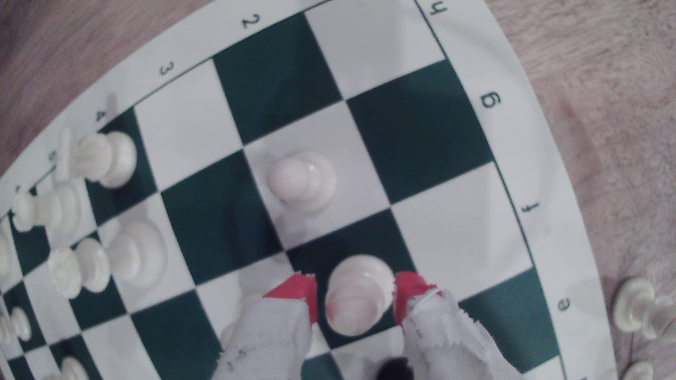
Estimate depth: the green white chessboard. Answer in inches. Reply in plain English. Maybe 5.4 inches.
